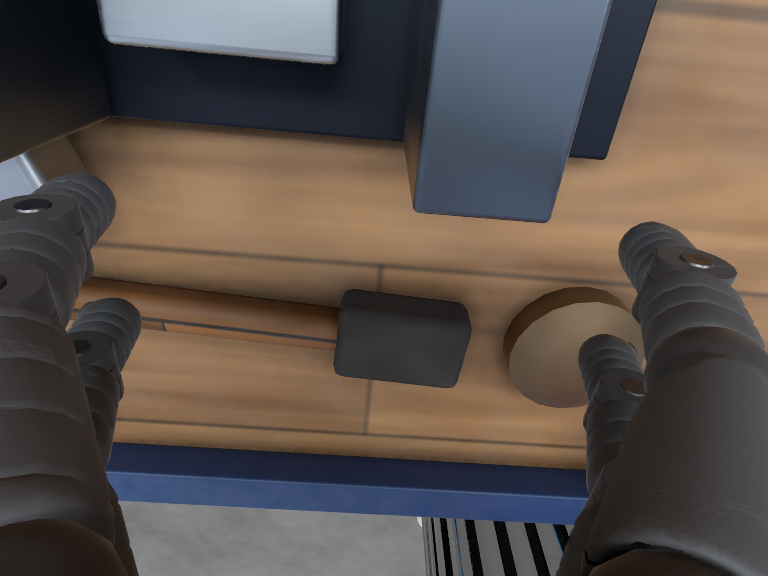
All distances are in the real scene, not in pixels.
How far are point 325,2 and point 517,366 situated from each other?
203mm

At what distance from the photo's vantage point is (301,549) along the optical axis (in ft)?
6.08

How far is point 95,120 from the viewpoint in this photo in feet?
0.61

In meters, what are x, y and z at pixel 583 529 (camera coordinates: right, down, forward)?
(0.038, 0.046, 0.091)

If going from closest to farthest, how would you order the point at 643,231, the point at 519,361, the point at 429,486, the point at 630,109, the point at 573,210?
1. the point at 643,231
2. the point at 630,109
3. the point at 573,210
4. the point at 519,361
5. the point at 429,486

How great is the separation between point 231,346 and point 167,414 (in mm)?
75

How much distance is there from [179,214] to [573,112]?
0.635ft

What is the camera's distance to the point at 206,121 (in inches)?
7.85

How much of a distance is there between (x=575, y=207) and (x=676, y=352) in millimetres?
176

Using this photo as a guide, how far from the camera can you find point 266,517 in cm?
175.0

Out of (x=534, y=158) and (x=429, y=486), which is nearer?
(x=534, y=158)

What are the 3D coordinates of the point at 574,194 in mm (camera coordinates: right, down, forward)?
(94, -46, 236)

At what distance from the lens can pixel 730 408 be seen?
61mm

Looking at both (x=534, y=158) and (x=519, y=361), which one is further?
(x=519, y=361)

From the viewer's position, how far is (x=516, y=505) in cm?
32.2

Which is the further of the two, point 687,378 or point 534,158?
point 534,158

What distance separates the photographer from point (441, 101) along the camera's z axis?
12.0 cm

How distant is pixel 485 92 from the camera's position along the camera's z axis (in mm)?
119

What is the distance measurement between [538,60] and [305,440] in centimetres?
27.8

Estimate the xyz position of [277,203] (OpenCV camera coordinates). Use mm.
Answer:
(-53, -42, 239)

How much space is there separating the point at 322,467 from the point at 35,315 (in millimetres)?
278

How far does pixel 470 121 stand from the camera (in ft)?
0.40

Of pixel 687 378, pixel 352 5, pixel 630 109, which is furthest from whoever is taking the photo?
pixel 630 109
